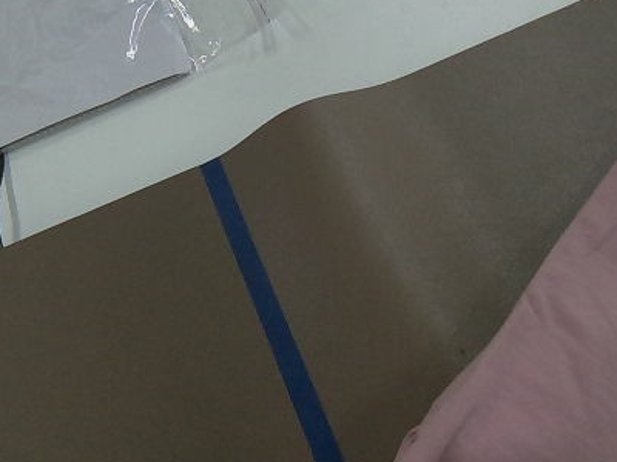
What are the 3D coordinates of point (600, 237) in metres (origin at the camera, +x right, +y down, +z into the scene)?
(0.116, 0.003, 0.284)

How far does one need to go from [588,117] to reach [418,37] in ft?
0.671

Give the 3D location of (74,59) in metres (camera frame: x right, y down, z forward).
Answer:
(-0.172, -0.127, 0.534)

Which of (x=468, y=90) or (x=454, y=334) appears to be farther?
(x=468, y=90)

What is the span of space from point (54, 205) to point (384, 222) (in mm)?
263

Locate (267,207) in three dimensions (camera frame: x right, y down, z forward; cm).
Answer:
(-1.8, -1.1, 31.8)

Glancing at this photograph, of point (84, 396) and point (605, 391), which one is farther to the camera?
point (84, 396)

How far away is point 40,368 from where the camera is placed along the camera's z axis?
29.9 cm

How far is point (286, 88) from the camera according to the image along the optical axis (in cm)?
49.1

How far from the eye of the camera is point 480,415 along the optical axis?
258mm

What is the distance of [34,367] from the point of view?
11.83 inches

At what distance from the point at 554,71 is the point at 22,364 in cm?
26.7

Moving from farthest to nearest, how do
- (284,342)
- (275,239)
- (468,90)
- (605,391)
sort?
(468,90), (275,239), (284,342), (605,391)

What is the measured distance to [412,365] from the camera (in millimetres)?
272

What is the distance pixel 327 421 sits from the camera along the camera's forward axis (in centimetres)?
26.7

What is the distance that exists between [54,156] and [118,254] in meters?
0.207

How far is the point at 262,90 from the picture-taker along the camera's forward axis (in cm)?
49.4

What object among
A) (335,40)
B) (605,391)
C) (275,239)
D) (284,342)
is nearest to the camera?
(605,391)

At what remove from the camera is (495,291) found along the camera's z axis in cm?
28.1

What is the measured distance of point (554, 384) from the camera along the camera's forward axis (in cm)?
25.9

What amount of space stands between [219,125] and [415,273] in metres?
0.237

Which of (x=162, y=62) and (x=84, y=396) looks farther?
(x=162, y=62)

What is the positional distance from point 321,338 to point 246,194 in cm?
7.8
